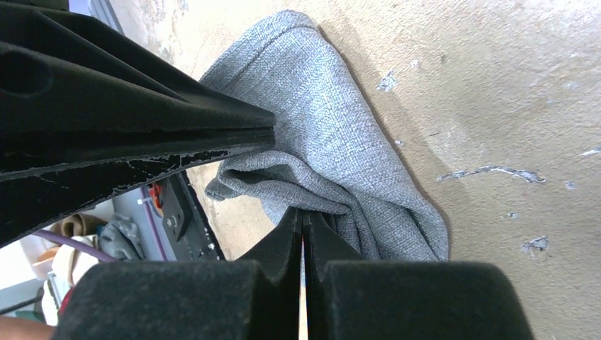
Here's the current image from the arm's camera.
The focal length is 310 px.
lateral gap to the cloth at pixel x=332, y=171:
0.5 inches right
